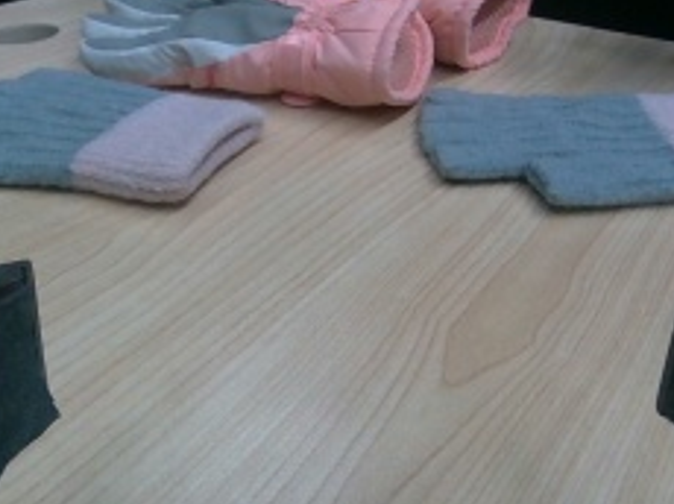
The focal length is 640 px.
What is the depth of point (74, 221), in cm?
24.2
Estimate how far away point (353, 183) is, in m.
0.264
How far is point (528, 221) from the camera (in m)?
0.239
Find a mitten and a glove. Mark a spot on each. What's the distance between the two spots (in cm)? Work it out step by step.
Mitten: pixel (605, 150), depth ≈ 26.7 cm
Glove: pixel (338, 51), depth ≈ 29.6 cm
Gap across the image ≈ 12.2 cm
Depth gap = 29.6 - 26.7 = 2.9 cm
Total distance = √(gap across the image² + depth gap²) = √(12.2² + 2.9²) = 12.5 cm
